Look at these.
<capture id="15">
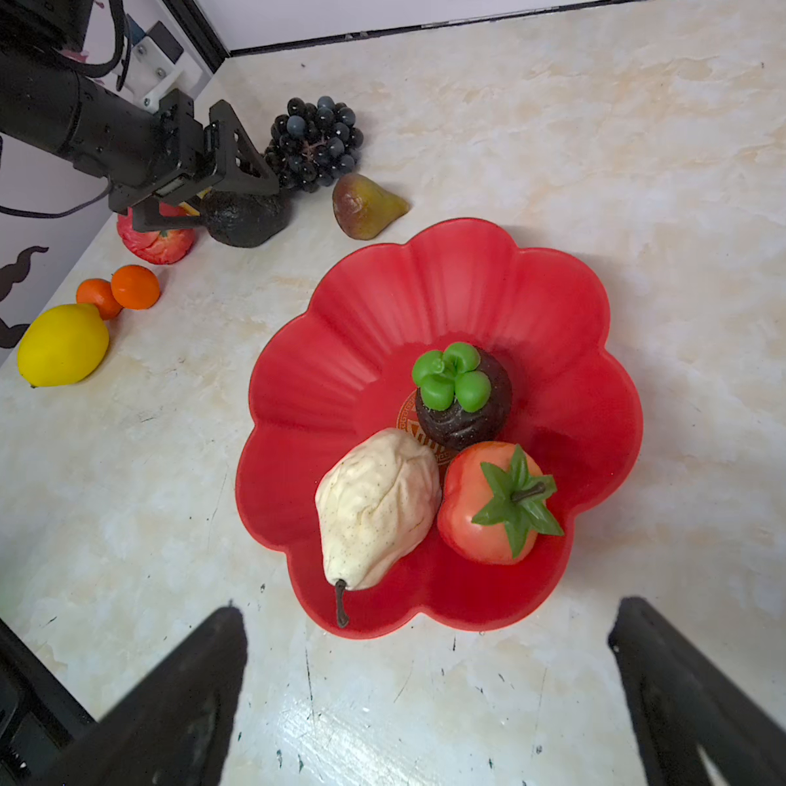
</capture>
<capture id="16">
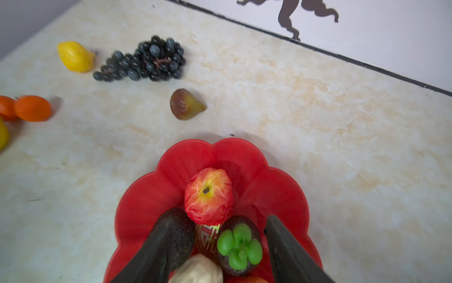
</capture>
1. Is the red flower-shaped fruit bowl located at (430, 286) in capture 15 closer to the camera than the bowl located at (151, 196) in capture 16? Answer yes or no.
no
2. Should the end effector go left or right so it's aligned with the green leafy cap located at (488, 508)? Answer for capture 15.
right
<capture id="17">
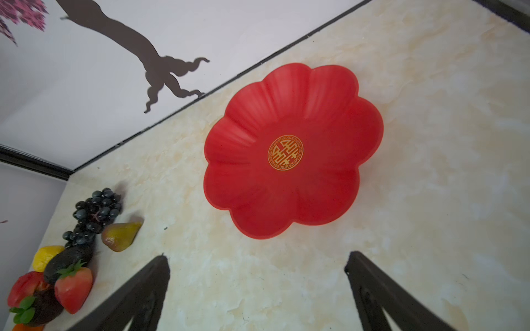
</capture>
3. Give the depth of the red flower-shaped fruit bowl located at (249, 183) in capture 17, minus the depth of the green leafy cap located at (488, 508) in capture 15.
9.2 cm
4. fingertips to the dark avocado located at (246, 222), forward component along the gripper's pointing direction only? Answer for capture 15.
39.8 cm
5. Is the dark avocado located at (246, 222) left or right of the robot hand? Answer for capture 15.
left
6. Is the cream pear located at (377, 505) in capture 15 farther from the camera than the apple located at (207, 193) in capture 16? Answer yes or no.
yes
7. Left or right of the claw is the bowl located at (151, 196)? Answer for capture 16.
left
